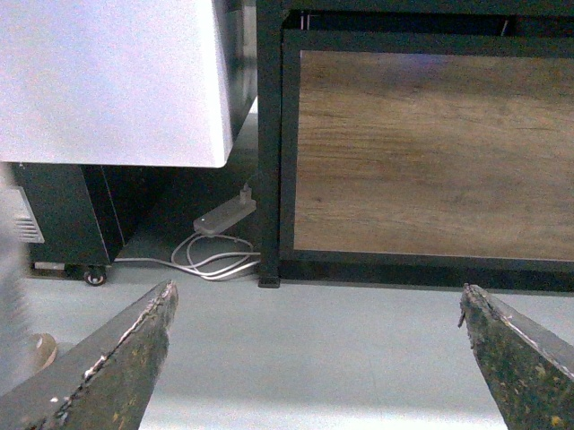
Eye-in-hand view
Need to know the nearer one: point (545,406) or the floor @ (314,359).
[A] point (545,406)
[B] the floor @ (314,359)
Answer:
A
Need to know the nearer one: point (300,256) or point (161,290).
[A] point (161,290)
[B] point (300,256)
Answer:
A
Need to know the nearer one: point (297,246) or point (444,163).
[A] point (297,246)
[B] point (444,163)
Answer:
B
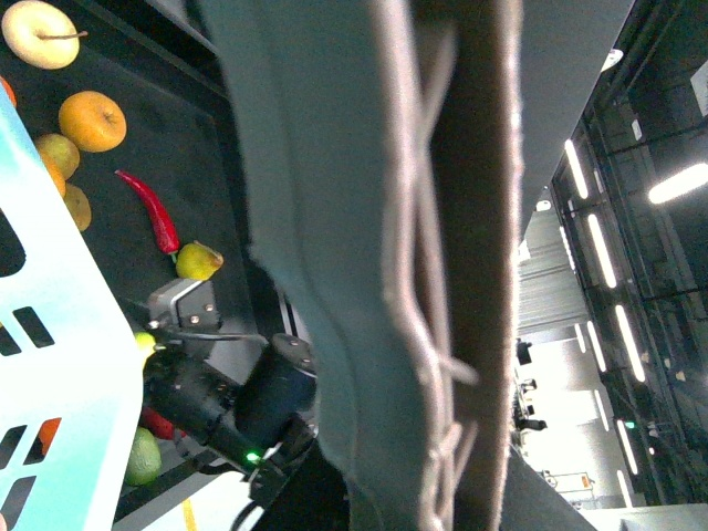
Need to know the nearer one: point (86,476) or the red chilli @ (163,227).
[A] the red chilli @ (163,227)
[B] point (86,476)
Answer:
B
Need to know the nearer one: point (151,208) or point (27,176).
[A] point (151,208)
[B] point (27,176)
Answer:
B
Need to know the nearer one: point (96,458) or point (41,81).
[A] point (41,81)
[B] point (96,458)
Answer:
B
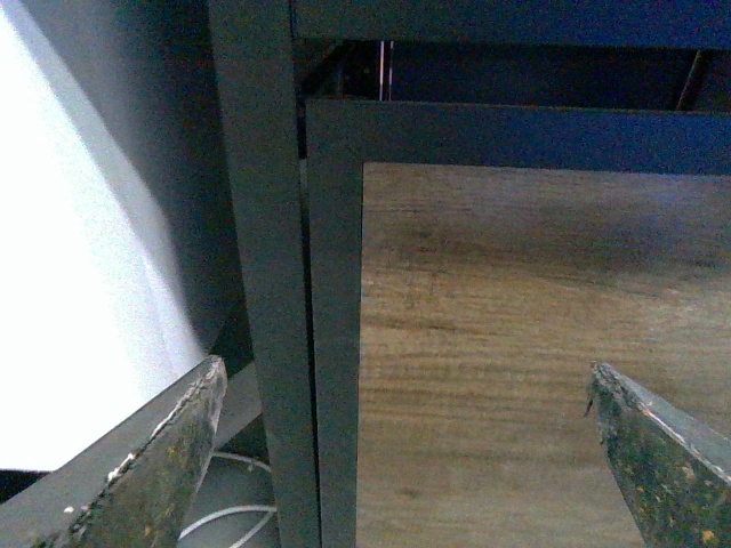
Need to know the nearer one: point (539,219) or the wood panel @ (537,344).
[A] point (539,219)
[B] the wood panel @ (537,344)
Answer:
A
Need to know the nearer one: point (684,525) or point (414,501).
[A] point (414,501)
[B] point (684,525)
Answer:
B
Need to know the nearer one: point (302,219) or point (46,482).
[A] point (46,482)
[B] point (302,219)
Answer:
A
